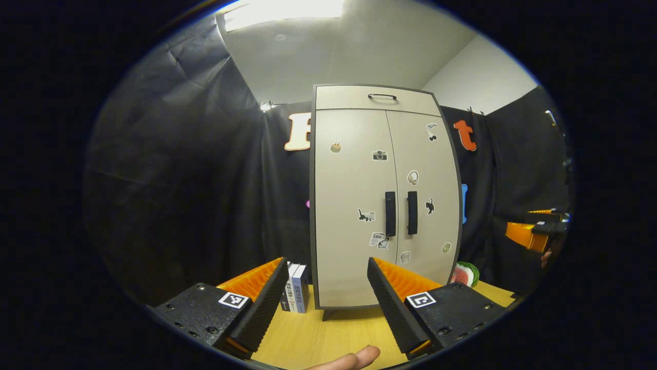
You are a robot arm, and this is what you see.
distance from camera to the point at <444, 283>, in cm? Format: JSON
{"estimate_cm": 42.4}
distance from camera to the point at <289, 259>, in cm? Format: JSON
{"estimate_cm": 91.9}
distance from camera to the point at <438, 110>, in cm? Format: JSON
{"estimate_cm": 52.1}
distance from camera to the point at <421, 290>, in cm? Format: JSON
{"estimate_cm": 7.6}
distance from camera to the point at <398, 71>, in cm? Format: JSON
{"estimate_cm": 155.3}
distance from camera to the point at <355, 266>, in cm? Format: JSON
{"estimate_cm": 46.0}
